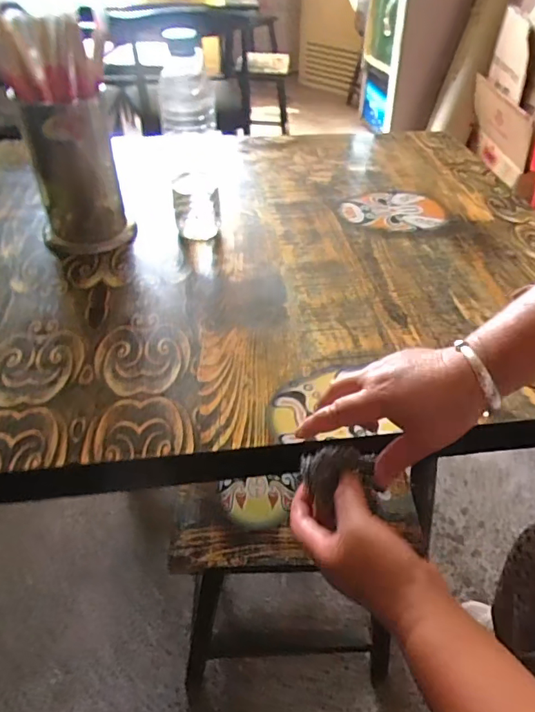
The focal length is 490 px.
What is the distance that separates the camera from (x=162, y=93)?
2387mm

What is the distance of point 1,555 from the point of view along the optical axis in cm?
107.8

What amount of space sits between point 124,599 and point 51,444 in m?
0.76

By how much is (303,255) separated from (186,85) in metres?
2.12

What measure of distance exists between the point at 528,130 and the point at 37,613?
2155mm

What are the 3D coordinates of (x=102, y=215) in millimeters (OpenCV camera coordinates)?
(-229, -195, 681)

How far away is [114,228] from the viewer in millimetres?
686

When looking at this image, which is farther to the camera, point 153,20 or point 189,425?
point 153,20

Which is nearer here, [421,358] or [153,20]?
[421,358]

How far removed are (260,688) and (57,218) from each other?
87.7 centimetres

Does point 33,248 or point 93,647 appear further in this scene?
point 93,647

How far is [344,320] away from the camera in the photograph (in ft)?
1.76

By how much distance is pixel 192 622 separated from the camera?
3.115 ft

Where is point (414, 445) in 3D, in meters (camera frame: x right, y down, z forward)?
(0.105, 0.064, 0.350)

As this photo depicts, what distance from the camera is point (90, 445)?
0.41m

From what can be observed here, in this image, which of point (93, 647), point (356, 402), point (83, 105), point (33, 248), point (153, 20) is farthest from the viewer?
point (153, 20)

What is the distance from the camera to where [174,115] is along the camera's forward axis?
2.45 metres

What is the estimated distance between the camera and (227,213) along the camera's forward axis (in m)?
0.70

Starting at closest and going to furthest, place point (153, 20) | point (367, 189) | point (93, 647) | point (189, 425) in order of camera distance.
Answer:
point (189, 425), point (367, 189), point (93, 647), point (153, 20)

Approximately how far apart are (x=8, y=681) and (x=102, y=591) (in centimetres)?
21.4

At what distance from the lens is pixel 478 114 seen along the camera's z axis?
2.05 meters

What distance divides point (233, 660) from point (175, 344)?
28.57 inches

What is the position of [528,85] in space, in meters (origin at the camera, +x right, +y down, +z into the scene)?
(0.939, -0.973, 1.756)
